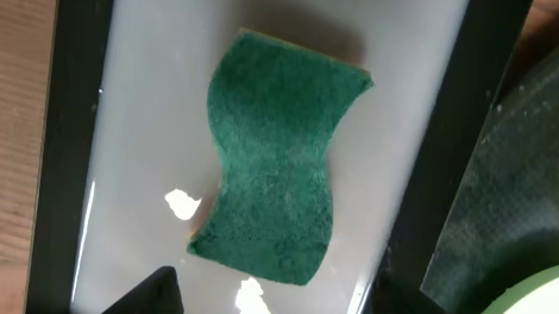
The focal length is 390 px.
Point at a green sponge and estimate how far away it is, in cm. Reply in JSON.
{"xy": [283, 90], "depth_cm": 17.2}
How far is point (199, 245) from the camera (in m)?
0.191
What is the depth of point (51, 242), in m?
0.187
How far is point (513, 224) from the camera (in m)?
0.229
